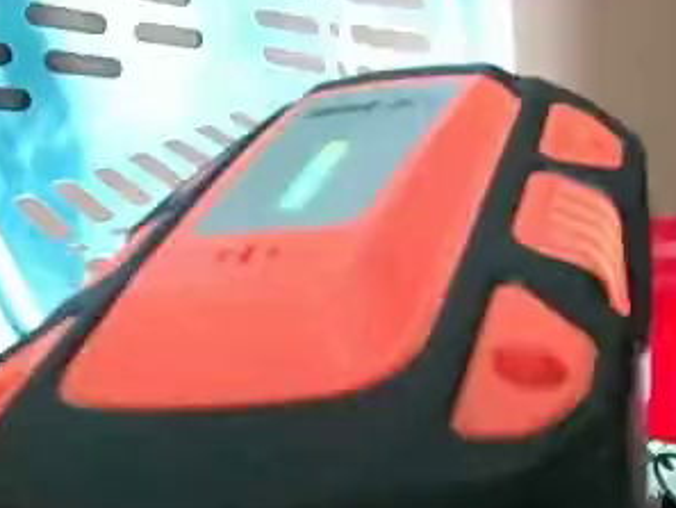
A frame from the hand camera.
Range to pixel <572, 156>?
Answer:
10.5 cm
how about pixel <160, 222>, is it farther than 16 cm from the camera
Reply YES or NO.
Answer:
NO
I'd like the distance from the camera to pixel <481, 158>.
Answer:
10.1 cm
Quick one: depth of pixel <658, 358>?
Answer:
13.9 cm
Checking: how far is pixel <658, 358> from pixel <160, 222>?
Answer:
8.4 cm
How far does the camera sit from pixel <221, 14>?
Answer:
49.3 cm
